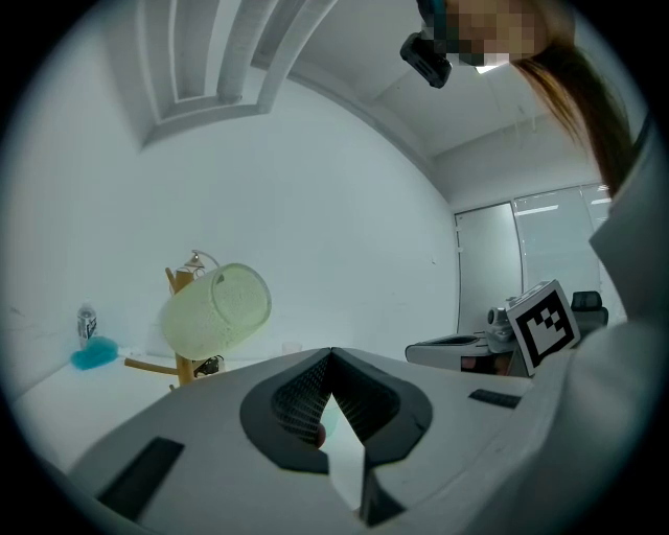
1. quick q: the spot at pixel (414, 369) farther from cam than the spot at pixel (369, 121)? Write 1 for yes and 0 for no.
0
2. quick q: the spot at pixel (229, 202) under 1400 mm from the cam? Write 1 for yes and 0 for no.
1
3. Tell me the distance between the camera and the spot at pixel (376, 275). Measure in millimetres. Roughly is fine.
Roughly 996 mm
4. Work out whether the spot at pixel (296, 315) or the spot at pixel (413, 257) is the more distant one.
The spot at pixel (413, 257)
